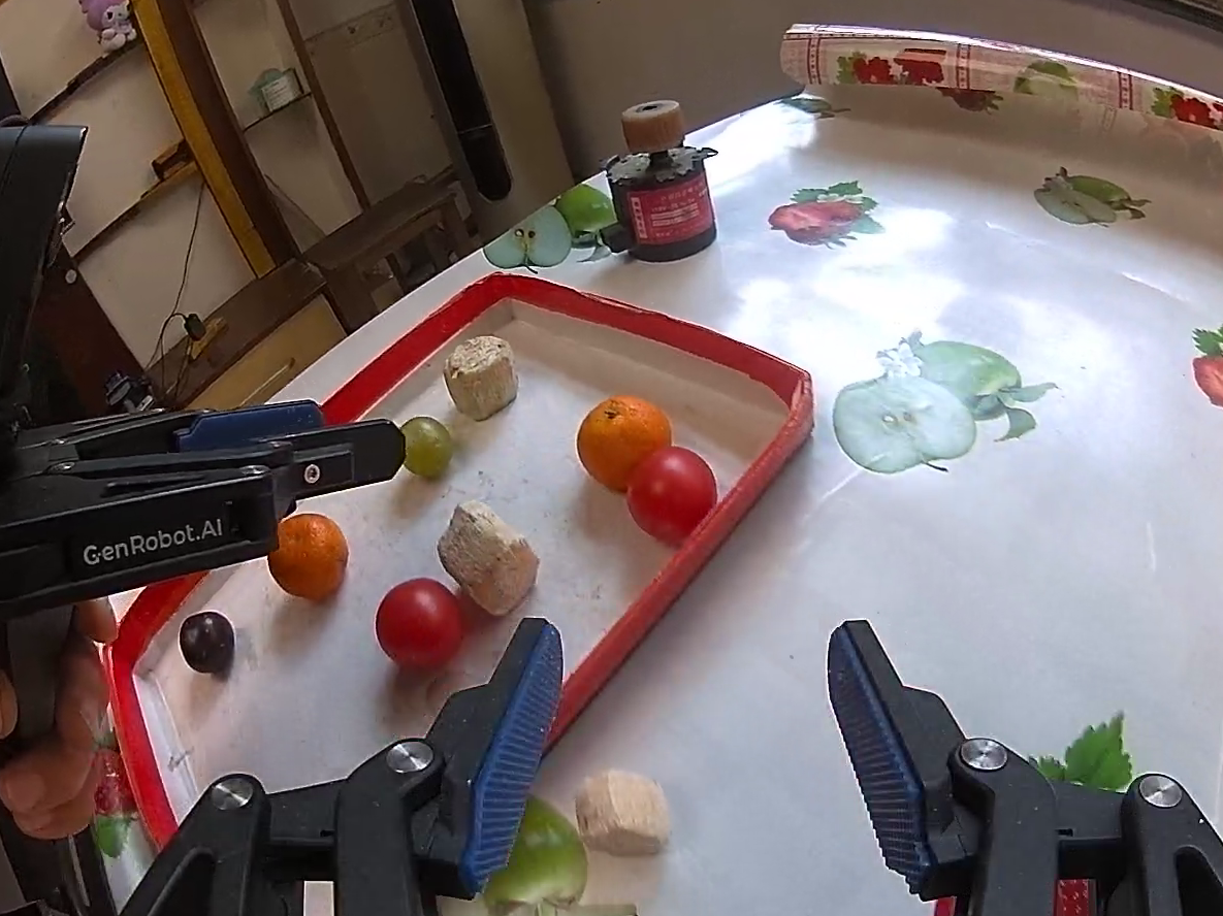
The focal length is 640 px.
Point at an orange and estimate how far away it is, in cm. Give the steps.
Position in the image: (619, 432)
Opposite edges: (587, 471), (653, 404)
Size in pixels = √((653 − 587)² + (471 − 404)²) = 94 px
Actual size ≈ 3.5 cm
Depth = focal length × actual size ÷ size in pixels = 640 × 3.5 ÷ 94 = 23.8 cm
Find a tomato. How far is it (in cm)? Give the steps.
Position in the image: (671, 488)
Opposite edges: (639, 525), (702, 458)
Size in pixels = √((702 − 639)² + (525 − 458)²) = 92 px
Actual size ≈ 3.0 cm
Depth = focal length × actual size ÷ size in pixels = 640 × 3.0 ÷ 92 = 20.9 cm
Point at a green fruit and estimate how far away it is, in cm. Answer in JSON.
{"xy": [429, 446], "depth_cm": 25.6}
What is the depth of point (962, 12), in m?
0.92
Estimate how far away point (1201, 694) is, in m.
0.15
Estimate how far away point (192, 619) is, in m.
0.20
